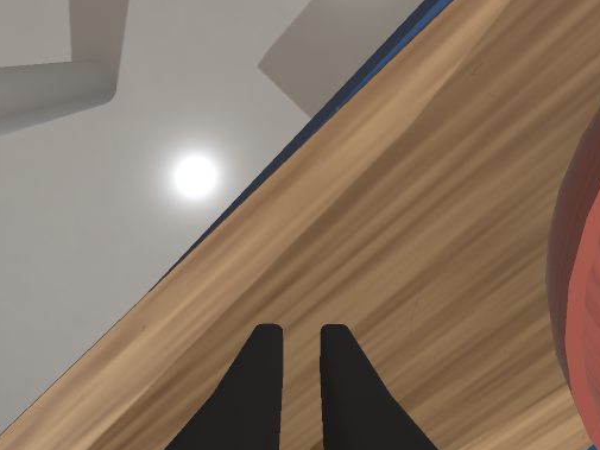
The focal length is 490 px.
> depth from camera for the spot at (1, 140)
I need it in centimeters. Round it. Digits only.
105
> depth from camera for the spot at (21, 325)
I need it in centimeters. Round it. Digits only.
121
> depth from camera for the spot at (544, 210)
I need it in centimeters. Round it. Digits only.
14
